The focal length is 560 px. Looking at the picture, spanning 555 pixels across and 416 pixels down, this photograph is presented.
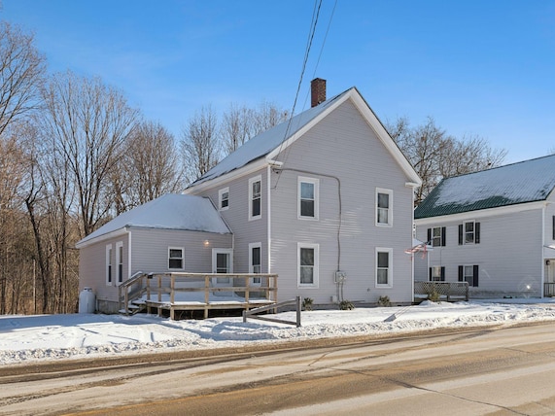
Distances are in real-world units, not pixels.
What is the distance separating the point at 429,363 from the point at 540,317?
12934 mm

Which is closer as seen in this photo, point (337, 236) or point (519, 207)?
point (337, 236)

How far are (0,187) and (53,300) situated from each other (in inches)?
739

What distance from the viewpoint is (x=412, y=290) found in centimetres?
2612

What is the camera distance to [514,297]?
1282 inches

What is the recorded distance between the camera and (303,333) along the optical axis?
1506 centimetres

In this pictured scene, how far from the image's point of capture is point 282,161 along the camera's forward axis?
22.5 meters

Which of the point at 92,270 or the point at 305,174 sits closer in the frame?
the point at 305,174

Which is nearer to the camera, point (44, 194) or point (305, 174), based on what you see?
point (305, 174)

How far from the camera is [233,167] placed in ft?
81.4

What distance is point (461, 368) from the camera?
386 inches

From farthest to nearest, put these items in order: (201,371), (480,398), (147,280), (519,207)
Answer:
1. (519,207)
2. (147,280)
3. (201,371)
4. (480,398)

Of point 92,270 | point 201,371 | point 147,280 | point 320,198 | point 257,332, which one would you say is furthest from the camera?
point 92,270

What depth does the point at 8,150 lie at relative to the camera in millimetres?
29897

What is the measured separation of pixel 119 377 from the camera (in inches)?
359

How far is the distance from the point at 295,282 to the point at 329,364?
1223 cm

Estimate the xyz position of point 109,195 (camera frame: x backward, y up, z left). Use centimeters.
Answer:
(-4253, 93, 1279)

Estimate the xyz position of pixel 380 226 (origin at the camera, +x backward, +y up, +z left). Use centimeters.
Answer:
(-2516, -85, -464)

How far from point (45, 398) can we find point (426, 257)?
33.2 metres

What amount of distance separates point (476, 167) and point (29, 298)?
44173 millimetres

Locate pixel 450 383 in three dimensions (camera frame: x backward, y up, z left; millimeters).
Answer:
(-8517, -2677, -2640)

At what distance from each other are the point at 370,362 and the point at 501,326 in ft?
31.3

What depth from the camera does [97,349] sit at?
483 inches
